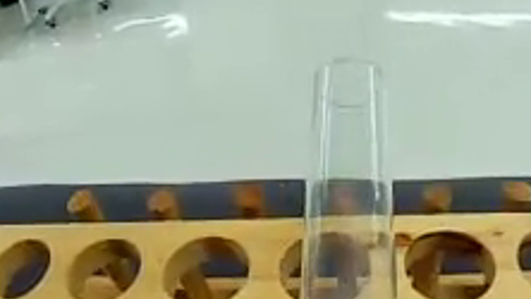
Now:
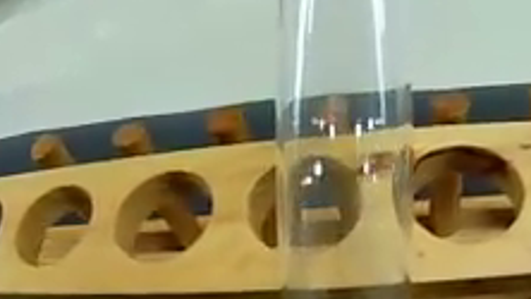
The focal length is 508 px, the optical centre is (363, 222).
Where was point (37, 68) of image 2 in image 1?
[20, 118]
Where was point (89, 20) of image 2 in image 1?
[75, 77]
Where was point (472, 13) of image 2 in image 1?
[447, 101]
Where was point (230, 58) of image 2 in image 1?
[210, 131]
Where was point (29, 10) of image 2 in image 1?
[18, 59]
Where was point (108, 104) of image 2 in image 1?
[88, 164]
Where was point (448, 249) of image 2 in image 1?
out of view
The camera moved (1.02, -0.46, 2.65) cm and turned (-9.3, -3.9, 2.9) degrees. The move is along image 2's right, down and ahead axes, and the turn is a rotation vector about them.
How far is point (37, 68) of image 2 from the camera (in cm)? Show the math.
Same point in image 1: (20, 118)
Lens distortion: too large to triangulate
Depth by eye ~ 167.4 cm
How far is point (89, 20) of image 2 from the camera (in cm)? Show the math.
Same point in image 1: (75, 77)
Lens distortion: too large to triangulate
Depth by eye ~ 181.9 cm
